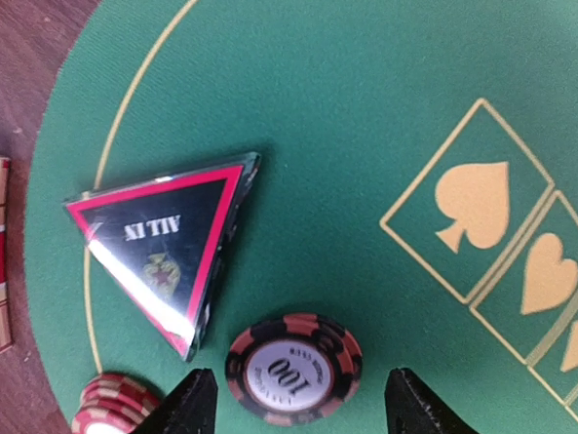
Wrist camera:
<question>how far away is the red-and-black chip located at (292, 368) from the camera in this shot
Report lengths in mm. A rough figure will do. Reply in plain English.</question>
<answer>The distance from the camera to the red-and-black chip located at (292, 368) is 92 mm.</answer>
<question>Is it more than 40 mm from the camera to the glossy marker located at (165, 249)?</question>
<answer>yes</answer>
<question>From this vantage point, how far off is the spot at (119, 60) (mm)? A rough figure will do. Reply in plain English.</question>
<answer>Along the camera's viewing axis, the spot at (119, 60) is 97 mm out.</answer>
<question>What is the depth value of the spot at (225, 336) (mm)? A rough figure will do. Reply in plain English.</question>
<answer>In camera coordinates, the spot at (225, 336) has a depth of 103 mm.</answer>
